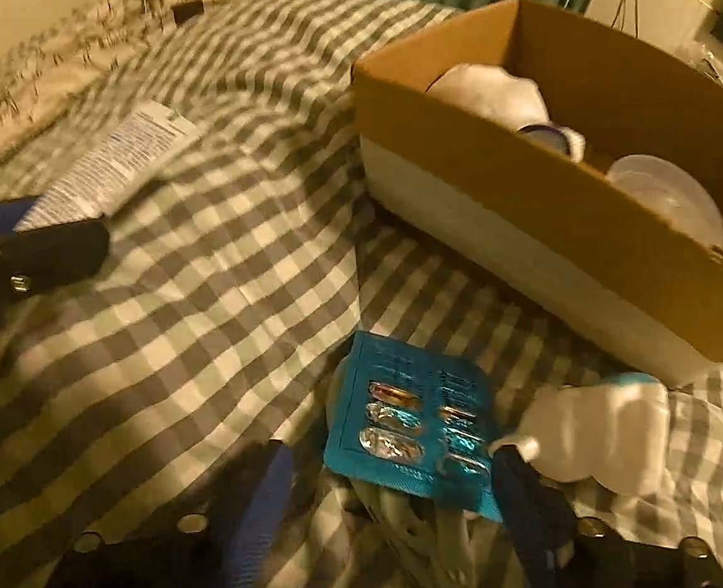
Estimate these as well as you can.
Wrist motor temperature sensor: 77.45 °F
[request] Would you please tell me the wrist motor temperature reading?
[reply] 77.45 °F
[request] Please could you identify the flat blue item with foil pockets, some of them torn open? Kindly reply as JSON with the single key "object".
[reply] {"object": "blister pack"}
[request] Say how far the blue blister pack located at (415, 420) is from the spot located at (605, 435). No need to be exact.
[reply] approx. 7 cm
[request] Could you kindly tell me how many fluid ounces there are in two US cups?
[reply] 16 fluid ounces
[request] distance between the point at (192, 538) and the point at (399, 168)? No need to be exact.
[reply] approx. 17 cm
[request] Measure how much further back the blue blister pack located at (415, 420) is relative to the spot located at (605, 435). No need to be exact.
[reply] approx. 3 cm
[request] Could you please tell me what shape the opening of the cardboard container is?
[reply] It looks roughly rectangular.
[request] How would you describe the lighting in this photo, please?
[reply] Dim and yellowish
